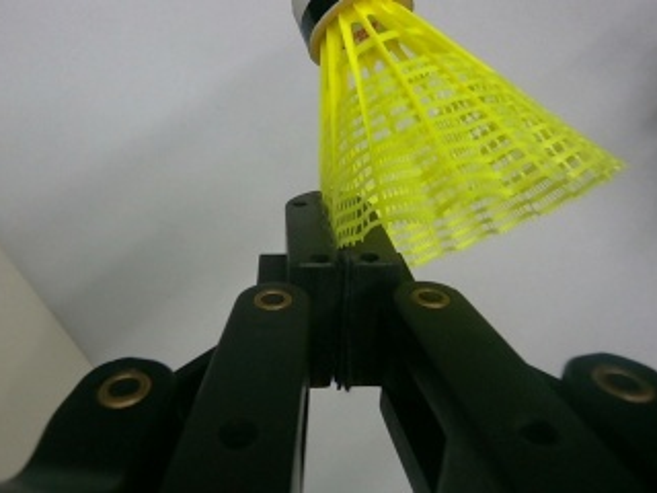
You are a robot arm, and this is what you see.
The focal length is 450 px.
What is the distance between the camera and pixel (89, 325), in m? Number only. 0.203
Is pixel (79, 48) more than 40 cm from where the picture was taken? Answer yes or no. no
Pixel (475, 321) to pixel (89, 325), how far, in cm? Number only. 18.9
